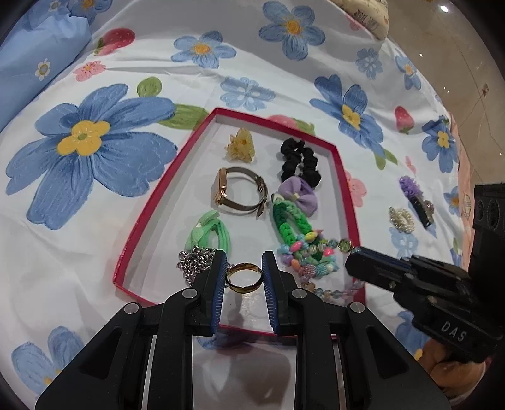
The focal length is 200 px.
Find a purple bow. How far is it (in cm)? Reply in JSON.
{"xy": [293, 190], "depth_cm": 21.9}
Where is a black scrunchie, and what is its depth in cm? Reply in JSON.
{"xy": [293, 150], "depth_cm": 26.6}
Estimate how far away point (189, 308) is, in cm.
7.2
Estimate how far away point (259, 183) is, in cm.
22.8
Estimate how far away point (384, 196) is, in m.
0.31
